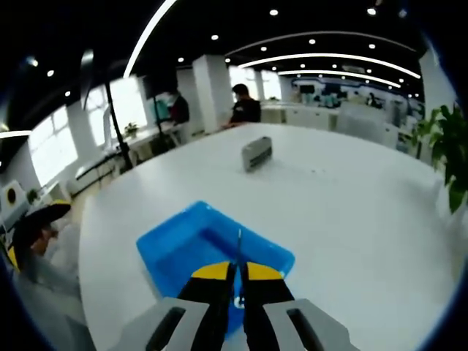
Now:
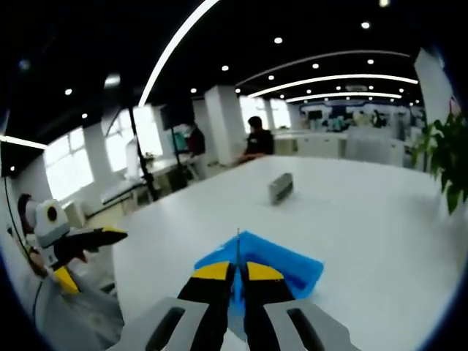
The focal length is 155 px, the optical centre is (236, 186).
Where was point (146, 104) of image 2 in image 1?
[131, 74]
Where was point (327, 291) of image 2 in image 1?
[302, 289]
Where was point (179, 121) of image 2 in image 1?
[162, 90]
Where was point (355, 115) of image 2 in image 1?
[350, 95]
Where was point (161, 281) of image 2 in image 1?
[116, 258]
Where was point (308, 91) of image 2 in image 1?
[302, 66]
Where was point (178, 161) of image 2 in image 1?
[160, 130]
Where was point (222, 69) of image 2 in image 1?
[212, 38]
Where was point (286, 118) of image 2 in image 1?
[277, 90]
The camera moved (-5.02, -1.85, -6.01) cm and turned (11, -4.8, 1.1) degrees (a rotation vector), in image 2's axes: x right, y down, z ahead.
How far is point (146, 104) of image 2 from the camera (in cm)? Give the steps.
Same point in image 1: (131, 74)
Lens distortion: too large to triangulate
Depth: about 324.6 cm
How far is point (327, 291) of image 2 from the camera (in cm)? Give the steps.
Same point in image 1: (302, 289)
Lens distortion: too large to triangulate
Depth: about 17.3 cm
